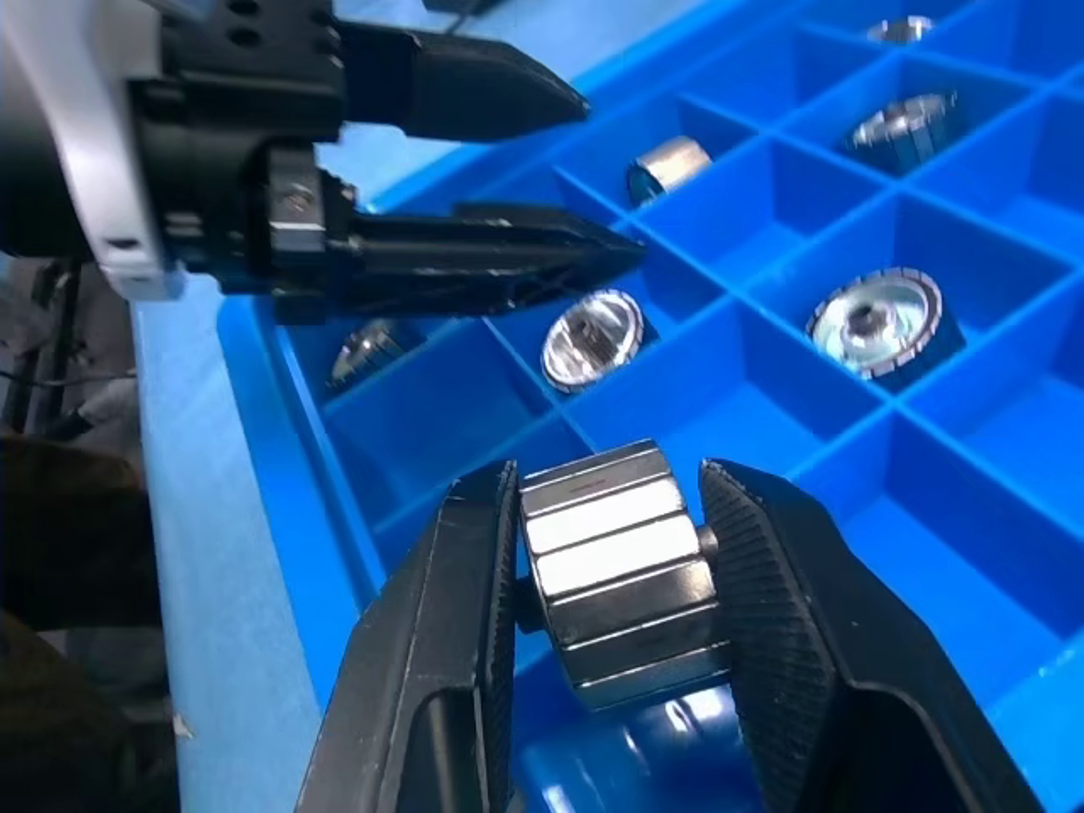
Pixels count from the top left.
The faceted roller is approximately 2.4 cm in width.
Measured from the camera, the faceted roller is 8.8 cm away.
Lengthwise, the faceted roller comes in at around 3.5 cm.
